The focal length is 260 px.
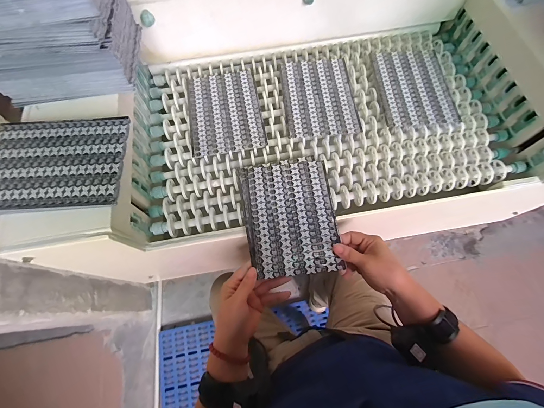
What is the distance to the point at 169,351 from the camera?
117.5cm

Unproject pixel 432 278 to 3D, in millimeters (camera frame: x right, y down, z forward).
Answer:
(813, 375, 1320)

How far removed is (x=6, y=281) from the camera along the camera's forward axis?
60.4 cm

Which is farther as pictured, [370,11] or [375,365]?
[370,11]

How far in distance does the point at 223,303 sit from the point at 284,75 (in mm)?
466

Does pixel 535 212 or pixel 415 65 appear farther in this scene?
pixel 535 212

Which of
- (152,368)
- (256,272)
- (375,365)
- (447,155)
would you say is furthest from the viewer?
(152,368)

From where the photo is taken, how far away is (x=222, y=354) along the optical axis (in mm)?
373

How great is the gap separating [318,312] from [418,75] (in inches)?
39.07

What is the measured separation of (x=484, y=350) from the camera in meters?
0.36

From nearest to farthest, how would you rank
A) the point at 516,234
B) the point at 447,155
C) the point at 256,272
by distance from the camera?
the point at 256,272 < the point at 447,155 < the point at 516,234

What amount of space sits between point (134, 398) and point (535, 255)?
2.05 m

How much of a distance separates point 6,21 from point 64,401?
4.974 ft

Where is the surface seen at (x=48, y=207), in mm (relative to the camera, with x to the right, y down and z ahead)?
(-298, 4, 348)

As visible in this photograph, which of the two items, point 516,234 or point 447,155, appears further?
point 516,234

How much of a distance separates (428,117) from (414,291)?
0.34 metres

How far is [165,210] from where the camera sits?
18.11 inches

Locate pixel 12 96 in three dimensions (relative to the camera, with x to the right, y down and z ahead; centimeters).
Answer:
(-41.7, -17.3, 41.9)

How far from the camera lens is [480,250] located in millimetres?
1357

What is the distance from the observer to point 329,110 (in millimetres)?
523

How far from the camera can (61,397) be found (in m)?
1.16

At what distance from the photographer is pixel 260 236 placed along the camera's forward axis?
42.8 cm

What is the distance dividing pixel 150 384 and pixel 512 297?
1775 mm
